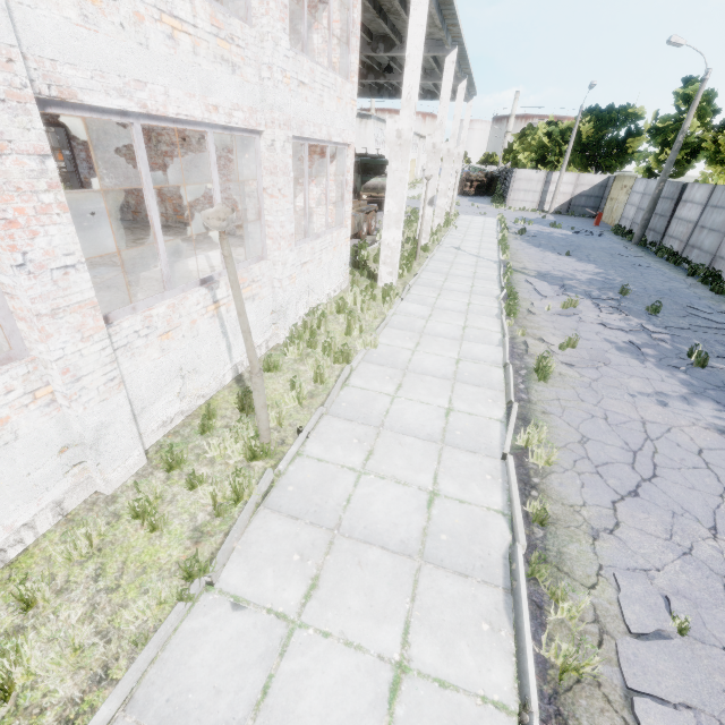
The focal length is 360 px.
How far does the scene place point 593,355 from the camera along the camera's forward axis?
8.77 metres

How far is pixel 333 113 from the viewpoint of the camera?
862cm

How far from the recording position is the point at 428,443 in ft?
18.6

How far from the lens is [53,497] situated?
4031 mm

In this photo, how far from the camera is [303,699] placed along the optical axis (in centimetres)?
293

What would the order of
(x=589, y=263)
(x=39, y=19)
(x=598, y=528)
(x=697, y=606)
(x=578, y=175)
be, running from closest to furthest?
(x=39, y=19) → (x=697, y=606) → (x=598, y=528) → (x=589, y=263) → (x=578, y=175)

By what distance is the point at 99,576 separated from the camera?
3.65m

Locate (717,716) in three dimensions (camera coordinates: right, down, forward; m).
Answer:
(2.95, 2.94, 3.01)

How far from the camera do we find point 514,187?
37094mm

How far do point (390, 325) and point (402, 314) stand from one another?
0.94m

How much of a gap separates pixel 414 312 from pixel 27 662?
9426 mm

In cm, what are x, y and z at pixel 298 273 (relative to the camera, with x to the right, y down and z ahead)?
(-152, -211, 859)

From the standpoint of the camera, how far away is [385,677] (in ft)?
10.1

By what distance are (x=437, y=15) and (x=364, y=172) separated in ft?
60.5

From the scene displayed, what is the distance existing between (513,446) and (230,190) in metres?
11.3

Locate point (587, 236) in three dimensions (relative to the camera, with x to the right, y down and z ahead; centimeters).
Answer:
(1566, -880, 2525)

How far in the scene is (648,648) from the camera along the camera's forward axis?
338 centimetres

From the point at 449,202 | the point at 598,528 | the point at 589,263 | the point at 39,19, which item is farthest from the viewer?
the point at 449,202

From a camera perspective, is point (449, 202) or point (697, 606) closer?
point (697, 606)

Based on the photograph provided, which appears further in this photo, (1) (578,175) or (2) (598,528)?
(1) (578,175)

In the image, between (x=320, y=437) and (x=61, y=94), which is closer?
(x=61, y=94)

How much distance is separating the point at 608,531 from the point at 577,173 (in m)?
40.7

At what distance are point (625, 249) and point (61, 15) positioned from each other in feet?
86.1
